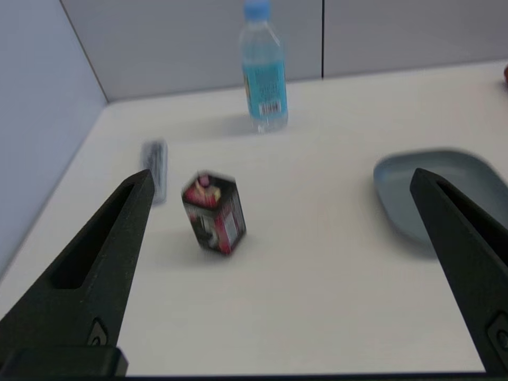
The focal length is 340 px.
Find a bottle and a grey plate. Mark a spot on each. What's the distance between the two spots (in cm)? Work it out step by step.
Bottle: at (262, 49), depth ≈ 42.9 cm
Grey plate: at (457, 165), depth ≈ 41.1 cm
Difference in the image plane ≈ 27.9 cm
Depth difference = 42.9 - 41.1 = 1.8 cm
Distance = √(difference in the image plane² + depth difference²) = √(27.9² + 1.8²) = 28.0 cm
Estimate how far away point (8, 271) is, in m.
0.387
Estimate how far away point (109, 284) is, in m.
0.081
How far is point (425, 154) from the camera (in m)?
0.413
